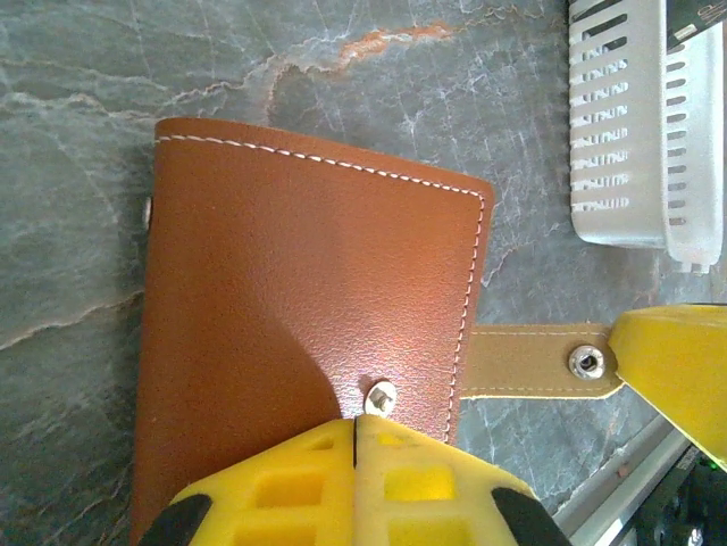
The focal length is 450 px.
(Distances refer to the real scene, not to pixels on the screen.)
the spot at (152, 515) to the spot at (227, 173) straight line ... 6.3 centimeters.
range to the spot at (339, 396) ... 9.5 centimeters.
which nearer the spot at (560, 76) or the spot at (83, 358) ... The spot at (83, 358).
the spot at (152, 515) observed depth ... 7.9 centimeters.
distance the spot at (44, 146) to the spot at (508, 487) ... 9.1 centimeters.
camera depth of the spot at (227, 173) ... 7.9 centimeters.
